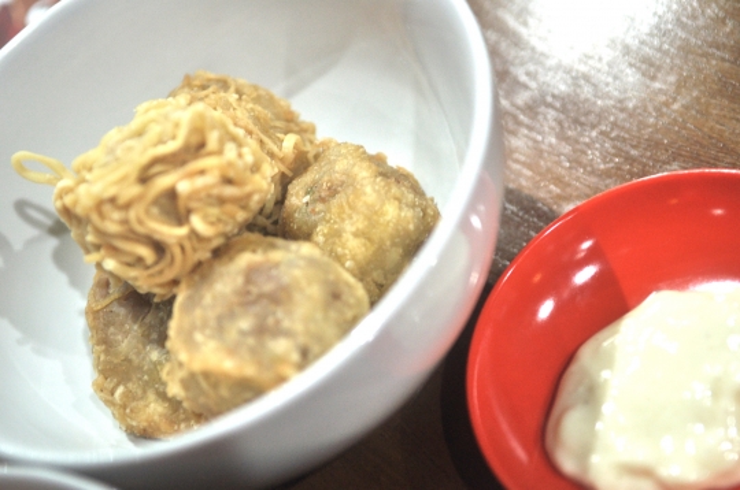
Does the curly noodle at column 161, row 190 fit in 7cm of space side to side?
Yes
